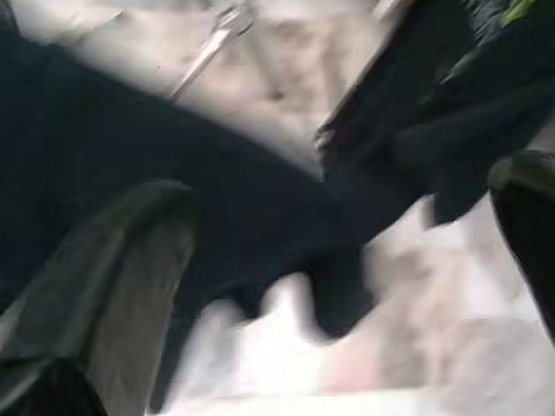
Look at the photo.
Which has the larger distance to the camera, the surface at <141, 256> or the surface at <435, 321>? Return JSON.
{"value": "surface at <435, 321>"}
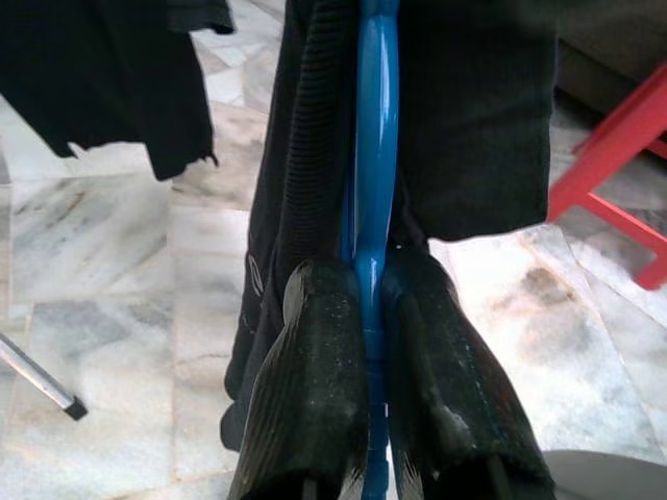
Which has the larger distance to the camera, the surface at <569, 178> or the surface at <71, 330>? Return JSON.
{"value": "surface at <569, 178>"}
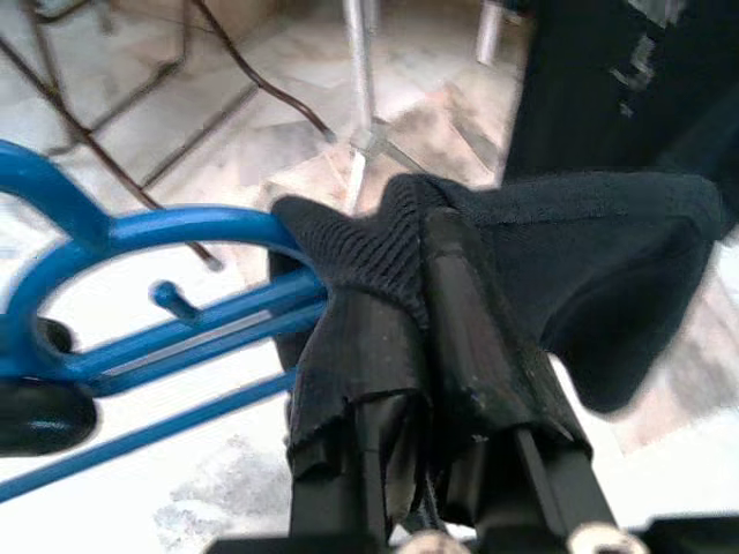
Which has the larger distance to the camera, the surface at <641, 114> or the surface at <118, 350>? Return JSON.
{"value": "surface at <641, 114>"}
